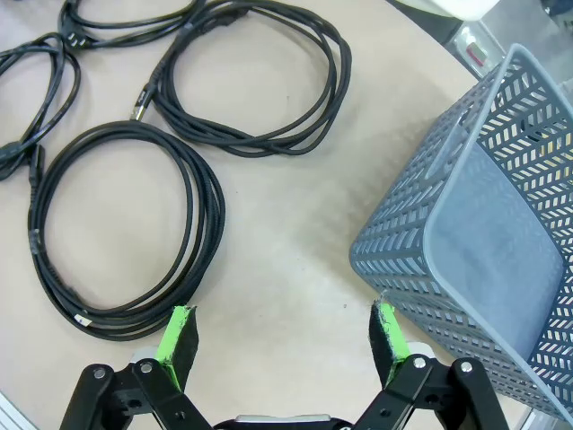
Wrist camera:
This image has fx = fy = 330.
Question: what is distance of the spot at pixel (246, 177) to the camera
Reply in plain English.
Answer: The distance between the lens and the spot at pixel (246, 177) is 26.0 cm.

Question: I want to know how far the spot at pixel (401, 383) is from the camera. Reply in plain English.
Answer: The distance from the camera to the spot at pixel (401, 383) is 8.4 cm.

Question: What is the direct line distance between the spot at pixel (246, 177) and the spot at pixel (437, 250)? Reply in plain English.
Answer: Between the spot at pixel (246, 177) and the spot at pixel (437, 250), the distance is 18.6 cm.

Question: In this picture, how far from the camera is the spot at pixel (437, 250)? Reply in plain English.
Answer: The distance from the camera to the spot at pixel (437, 250) comes out to 28.0 cm.

